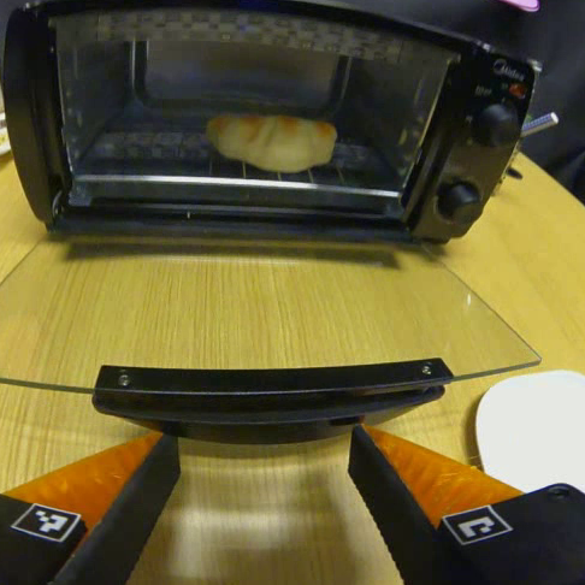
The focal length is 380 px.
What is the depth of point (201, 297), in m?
0.213
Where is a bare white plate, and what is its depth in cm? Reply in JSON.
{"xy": [553, 431], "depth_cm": 15.4}
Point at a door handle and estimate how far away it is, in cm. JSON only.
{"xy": [269, 393], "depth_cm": 11.8}
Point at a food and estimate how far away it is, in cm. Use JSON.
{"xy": [272, 140], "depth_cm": 23.1}
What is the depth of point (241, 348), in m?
0.190
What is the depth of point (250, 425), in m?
0.120
